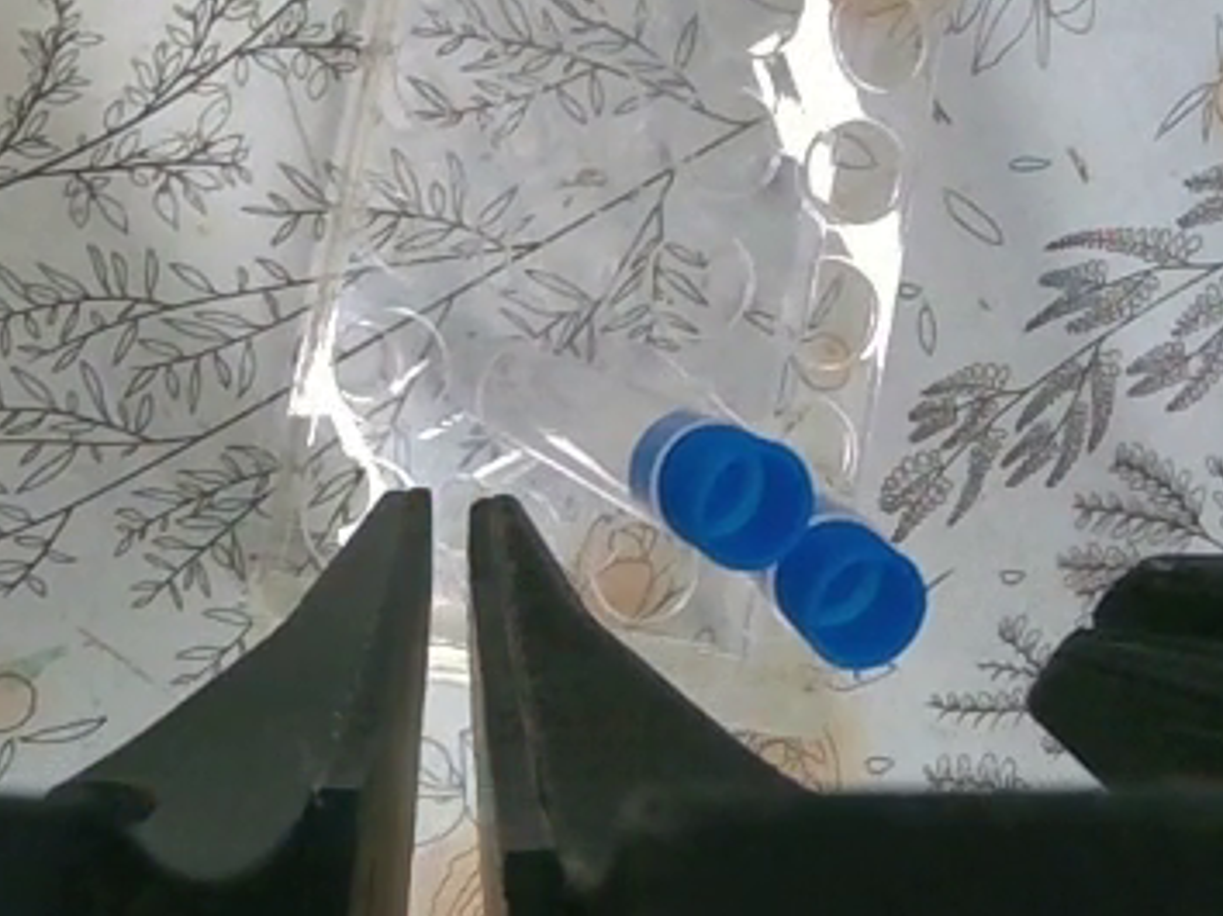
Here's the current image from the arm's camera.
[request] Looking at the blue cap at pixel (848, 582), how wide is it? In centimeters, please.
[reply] It measures about 1.5 cm.
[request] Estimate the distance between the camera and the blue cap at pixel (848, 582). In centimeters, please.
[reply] Looks like 14.2 cm.
